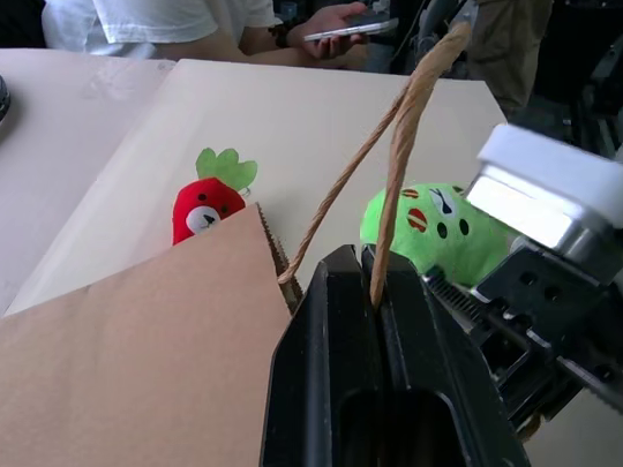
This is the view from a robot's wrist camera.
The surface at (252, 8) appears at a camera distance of 84.6 centimetres.
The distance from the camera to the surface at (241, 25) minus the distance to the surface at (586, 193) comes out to 72.1 centimetres.
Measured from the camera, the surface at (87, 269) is 28.8 centimetres away.
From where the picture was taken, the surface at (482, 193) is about 14.0 centimetres away.
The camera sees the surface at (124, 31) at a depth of 66.7 centimetres.
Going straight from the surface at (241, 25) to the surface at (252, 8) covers 4.0 centimetres.
